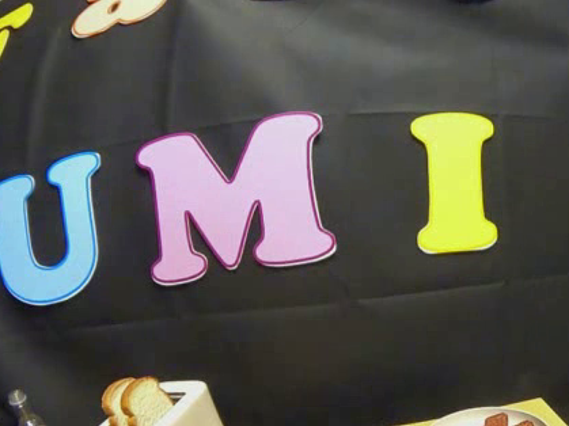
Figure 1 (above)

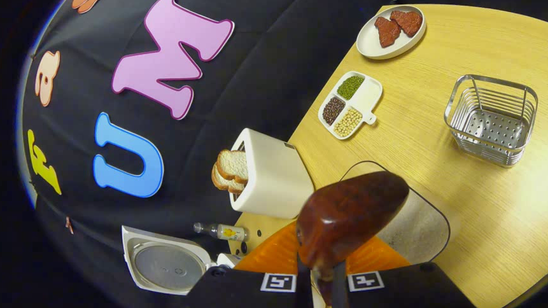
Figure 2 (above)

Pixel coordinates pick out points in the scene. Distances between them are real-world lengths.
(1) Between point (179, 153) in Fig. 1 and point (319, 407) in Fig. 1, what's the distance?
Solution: 61.4 cm
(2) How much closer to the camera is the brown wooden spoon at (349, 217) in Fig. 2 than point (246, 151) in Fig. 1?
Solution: 74.6 cm
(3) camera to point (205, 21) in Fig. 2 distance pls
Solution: 45.7 cm
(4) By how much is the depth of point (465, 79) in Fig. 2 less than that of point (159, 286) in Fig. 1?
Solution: 67.1 cm
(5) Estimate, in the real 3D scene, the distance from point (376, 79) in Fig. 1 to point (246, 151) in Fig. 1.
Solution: 29.1 cm
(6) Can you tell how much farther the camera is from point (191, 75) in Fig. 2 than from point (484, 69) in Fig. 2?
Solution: 37.7 cm
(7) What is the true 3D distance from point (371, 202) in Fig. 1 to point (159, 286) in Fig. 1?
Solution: 44.0 cm
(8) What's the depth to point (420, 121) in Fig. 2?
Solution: 26.6 cm
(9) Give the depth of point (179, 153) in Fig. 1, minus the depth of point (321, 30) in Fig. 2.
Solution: 27.0 cm
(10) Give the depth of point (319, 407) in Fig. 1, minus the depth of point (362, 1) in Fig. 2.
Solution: 26.5 cm
